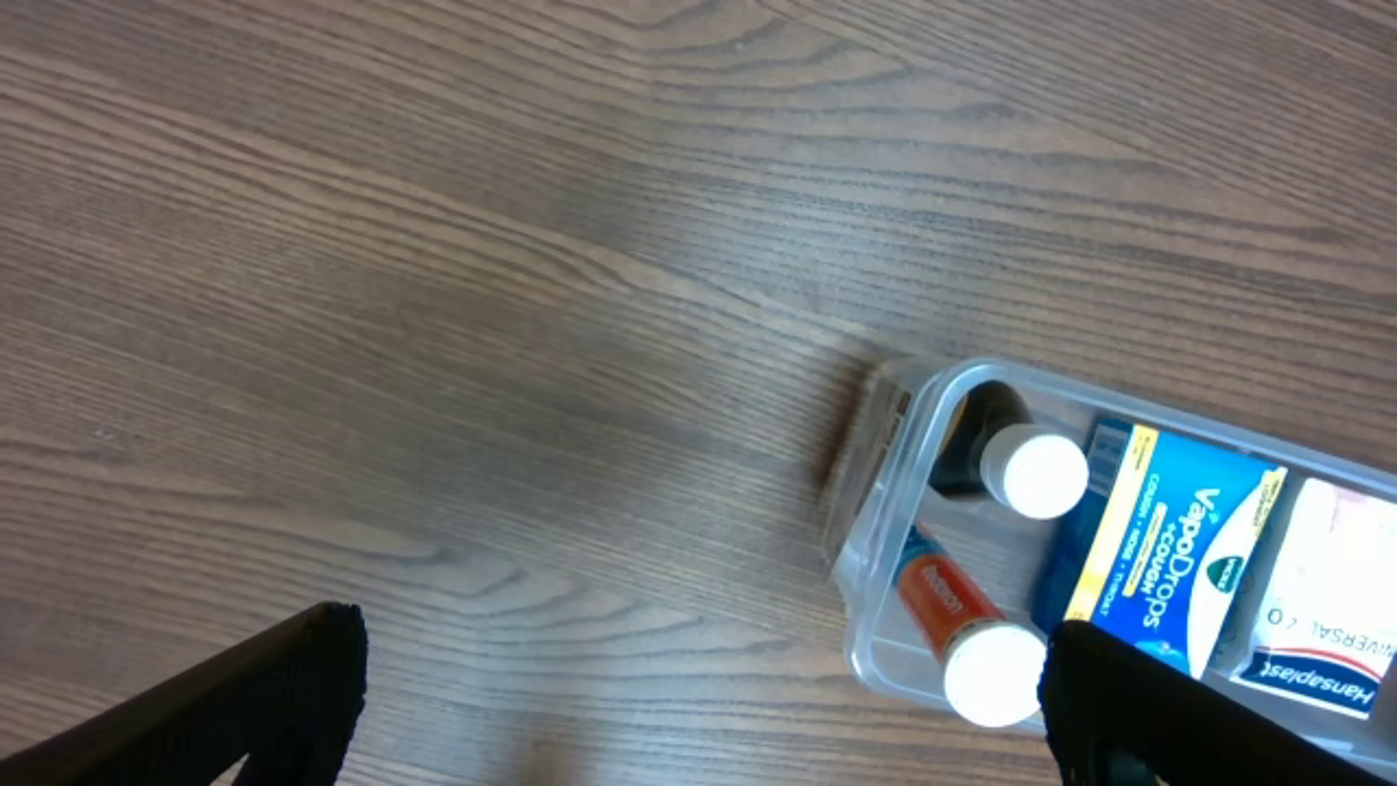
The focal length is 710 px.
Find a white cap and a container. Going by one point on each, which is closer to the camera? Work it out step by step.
White cap: pixel (1035, 472), depth ≈ 23.7 cm
Container: pixel (996, 542), depth ≈ 36.6 cm
Comparison: 23.7 < 36.6
Closer: white cap
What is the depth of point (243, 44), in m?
0.300
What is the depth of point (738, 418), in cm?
34.5
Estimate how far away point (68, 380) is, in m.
0.319
